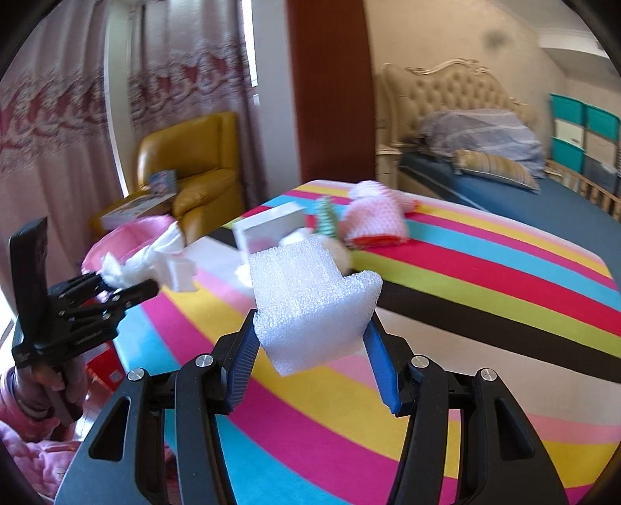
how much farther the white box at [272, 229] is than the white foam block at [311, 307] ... 0.190 m
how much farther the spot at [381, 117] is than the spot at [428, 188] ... 0.262 m
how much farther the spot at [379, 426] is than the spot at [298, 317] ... 0.039 m
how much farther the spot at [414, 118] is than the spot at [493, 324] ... 1.411 m
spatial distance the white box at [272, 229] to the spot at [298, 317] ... 0.205 m
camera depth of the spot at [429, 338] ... 0.198 m
